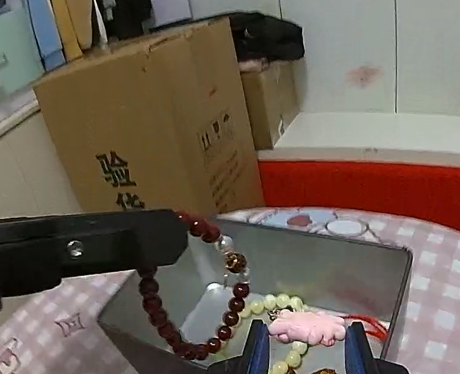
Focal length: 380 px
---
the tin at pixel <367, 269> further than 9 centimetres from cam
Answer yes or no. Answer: yes
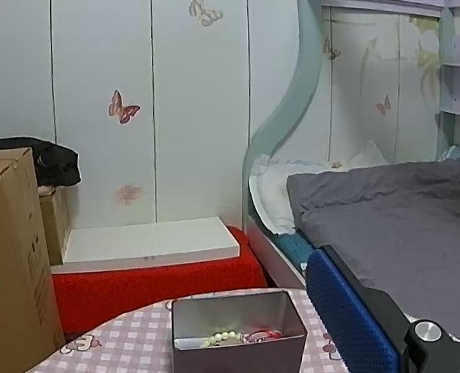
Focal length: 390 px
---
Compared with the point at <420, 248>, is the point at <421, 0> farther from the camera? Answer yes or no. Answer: yes
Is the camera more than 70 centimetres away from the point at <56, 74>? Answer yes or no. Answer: yes
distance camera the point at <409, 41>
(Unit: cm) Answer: Its depth is about 171.1 centimetres.
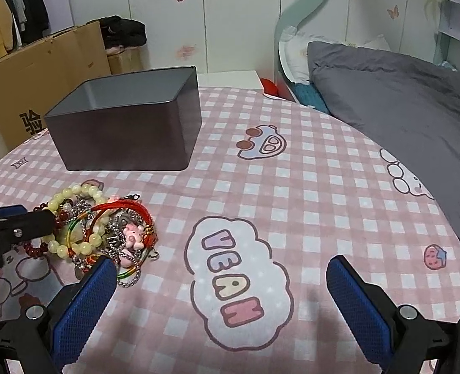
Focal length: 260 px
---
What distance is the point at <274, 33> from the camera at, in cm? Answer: 119.9 centimetres.
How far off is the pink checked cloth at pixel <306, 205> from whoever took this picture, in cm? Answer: About 19.4 centimetres from the camera.
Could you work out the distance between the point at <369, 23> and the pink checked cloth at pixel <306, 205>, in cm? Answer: Approximately 150.5 centimetres.
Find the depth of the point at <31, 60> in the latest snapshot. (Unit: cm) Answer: Around 56.9 centimetres.
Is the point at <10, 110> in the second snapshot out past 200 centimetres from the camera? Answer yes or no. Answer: no
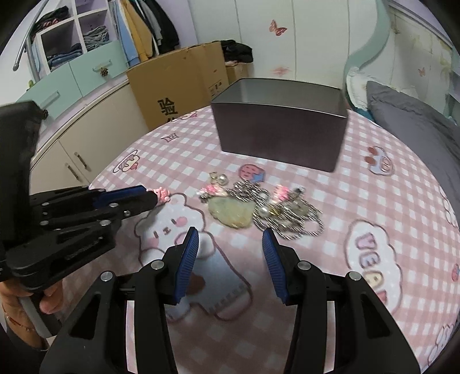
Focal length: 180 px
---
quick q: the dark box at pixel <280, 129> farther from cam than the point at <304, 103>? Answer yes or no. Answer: no
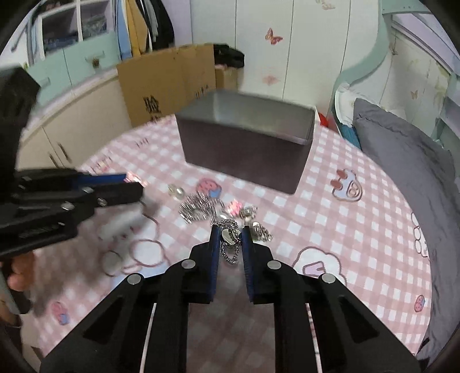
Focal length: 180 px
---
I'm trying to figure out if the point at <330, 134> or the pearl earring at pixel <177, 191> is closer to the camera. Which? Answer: The pearl earring at pixel <177, 191> is nearer.
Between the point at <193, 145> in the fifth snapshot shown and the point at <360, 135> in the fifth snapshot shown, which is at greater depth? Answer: The point at <360, 135> in the fifth snapshot shown is further.
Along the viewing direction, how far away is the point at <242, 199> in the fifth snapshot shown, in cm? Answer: 18.2 centimetres.
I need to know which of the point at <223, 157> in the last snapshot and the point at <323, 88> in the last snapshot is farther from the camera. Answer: That's the point at <323, 88> in the last snapshot.
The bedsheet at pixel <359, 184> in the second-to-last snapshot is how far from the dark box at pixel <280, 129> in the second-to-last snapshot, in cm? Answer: Just about 10.3 centimetres.
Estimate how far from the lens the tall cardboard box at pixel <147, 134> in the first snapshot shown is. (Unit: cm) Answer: Estimated at 80.1 centimetres.
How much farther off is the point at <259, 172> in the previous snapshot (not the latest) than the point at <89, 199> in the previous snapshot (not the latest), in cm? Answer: 6.2 centimetres farther.
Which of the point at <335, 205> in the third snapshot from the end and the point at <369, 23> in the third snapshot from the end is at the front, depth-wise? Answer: I'd say the point at <335, 205> in the third snapshot from the end.
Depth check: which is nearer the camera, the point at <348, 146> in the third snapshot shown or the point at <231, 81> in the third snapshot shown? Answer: The point at <348, 146> in the third snapshot shown sits closer.
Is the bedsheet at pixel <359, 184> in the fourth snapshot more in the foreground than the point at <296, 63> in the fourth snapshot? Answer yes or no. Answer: yes
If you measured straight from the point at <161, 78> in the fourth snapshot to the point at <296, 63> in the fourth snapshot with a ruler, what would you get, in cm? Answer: The distance is about 93.5 centimetres.
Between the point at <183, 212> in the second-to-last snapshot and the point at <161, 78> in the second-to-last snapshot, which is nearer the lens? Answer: The point at <183, 212> in the second-to-last snapshot is closer.
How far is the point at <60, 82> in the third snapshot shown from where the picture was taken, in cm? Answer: That's 64.5 centimetres.
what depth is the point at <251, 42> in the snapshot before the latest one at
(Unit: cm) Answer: Its depth is about 96.0 centimetres.
